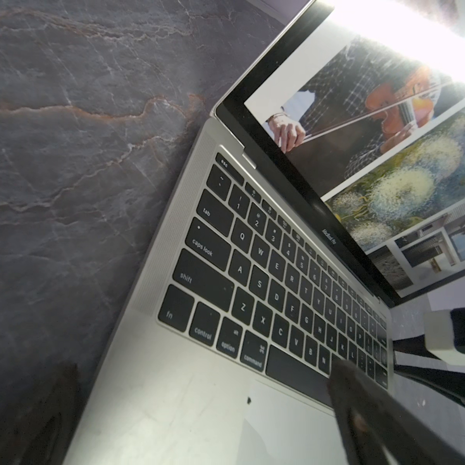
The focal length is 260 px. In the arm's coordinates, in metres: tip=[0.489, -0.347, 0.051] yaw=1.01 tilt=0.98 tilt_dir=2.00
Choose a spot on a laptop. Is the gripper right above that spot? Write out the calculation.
Laptop: pixel (265, 294)
Where the gripper would land: (158, 366)
Gap right in the image ≈ 0.077 m
Gap up in the image ≈ 0.032 m
Image right, in the arm's axes = (cos(yaw), sin(yaw)) = (cos(1.01), sin(1.01)) = (0.532, 0.847)
Image up, in the arm's axes = (-sin(yaw), cos(yaw)) = (-0.847, 0.532)
Move = gap right × image right + gap up × image up = 0.077 × (0.532, 0.847) + 0.032 × (-0.847, 0.532) = (0.014, 0.082) m
New position = tip + move = (0.489, -0.347) + (0.014, 0.082) = (0.503, -0.265) m
Distance to move = √(0.014² + 0.082²) = 0.083 m
Lined up (within 0.02 m)? 0.083 ≥ 0.02, so no
